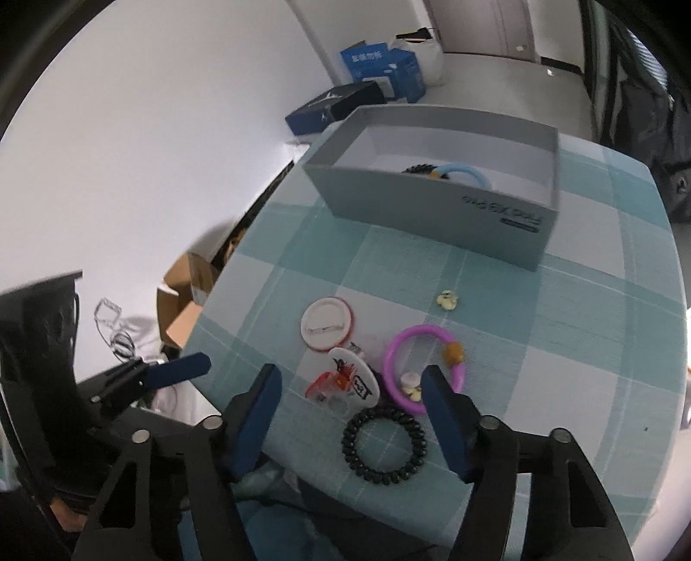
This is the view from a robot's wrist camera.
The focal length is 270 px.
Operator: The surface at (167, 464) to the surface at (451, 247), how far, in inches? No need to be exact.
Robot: roughly 8 inches
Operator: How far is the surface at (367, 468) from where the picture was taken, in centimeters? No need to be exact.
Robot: roughly 14 centimeters
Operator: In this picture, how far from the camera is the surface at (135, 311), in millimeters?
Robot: roughly 707 millimeters
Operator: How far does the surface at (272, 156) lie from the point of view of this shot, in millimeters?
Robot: roughly 934 millimeters
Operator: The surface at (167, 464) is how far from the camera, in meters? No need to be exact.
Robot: roughly 0.06 meters
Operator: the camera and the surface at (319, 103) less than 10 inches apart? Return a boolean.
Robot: false
